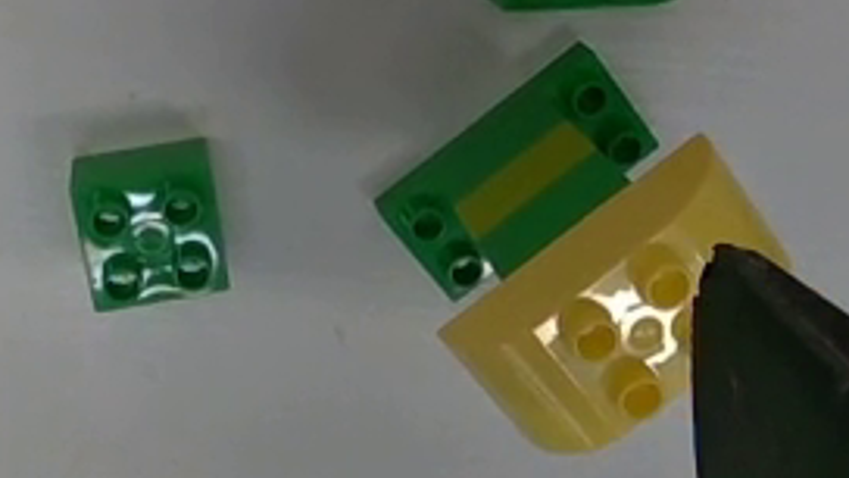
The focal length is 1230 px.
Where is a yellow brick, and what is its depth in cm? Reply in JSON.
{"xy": [575, 342], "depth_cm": 21.9}
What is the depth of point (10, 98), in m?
0.280
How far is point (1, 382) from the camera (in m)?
0.303
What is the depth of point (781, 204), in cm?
31.6
